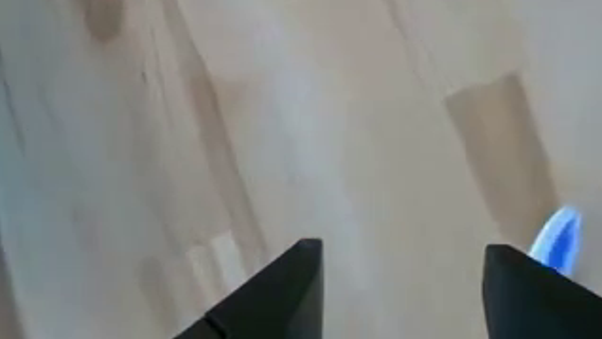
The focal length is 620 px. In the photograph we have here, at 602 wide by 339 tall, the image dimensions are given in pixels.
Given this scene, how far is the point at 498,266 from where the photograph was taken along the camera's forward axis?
9.2 centimetres

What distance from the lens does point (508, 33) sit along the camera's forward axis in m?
0.24

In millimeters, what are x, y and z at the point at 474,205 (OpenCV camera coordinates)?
(65, 13, 225)

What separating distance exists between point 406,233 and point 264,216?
5.4 centimetres

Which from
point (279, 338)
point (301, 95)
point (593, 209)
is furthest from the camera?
point (301, 95)

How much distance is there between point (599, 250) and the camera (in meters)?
0.21

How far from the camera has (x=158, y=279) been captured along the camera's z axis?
0.24 m

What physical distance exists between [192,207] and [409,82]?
98 mm

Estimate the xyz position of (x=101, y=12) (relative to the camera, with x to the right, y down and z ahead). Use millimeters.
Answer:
(-83, -66, 265)

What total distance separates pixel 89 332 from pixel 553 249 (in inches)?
6.92

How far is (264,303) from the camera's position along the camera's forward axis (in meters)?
0.08

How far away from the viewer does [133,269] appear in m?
0.24

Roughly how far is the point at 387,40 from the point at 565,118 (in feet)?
0.25

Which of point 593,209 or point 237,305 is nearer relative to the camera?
point 237,305

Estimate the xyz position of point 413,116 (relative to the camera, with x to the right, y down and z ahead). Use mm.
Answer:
(44, -21, 236)

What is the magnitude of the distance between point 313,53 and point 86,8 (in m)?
0.10

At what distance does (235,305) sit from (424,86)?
0.18 meters

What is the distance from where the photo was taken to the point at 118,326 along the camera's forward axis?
0.24 meters

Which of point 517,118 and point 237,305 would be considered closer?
point 237,305

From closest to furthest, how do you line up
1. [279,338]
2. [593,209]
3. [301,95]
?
[279,338] → [593,209] → [301,95]

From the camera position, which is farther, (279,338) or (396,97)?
(396,97)

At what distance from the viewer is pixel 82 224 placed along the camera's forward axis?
24.7 centimetres

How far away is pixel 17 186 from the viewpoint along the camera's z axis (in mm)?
254
